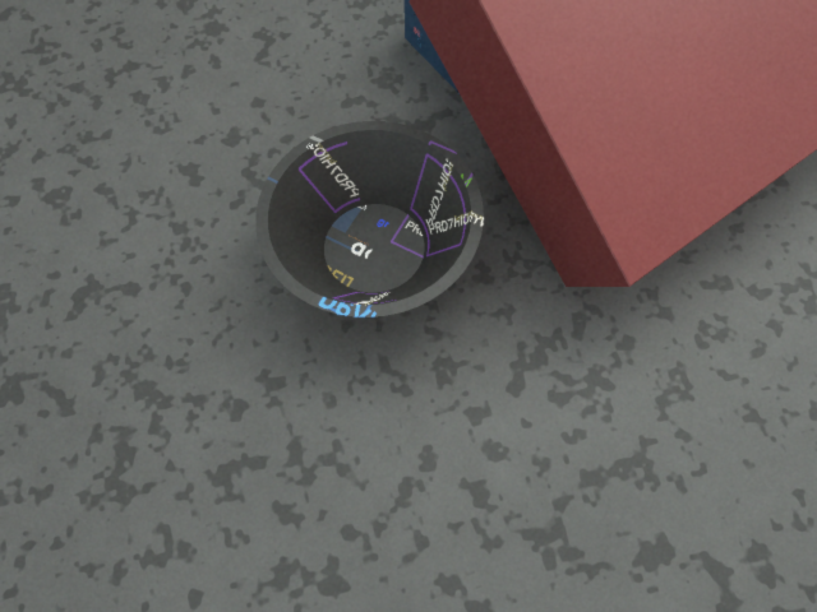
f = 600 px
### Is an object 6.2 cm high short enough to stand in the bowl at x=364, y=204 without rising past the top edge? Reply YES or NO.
NO

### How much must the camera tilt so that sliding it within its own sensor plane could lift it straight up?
67°

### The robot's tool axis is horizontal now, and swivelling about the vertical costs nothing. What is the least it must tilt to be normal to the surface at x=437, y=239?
32°

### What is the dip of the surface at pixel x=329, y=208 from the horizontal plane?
57°

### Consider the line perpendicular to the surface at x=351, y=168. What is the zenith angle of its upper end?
58°

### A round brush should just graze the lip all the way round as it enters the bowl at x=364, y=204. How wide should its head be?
8.2 cm

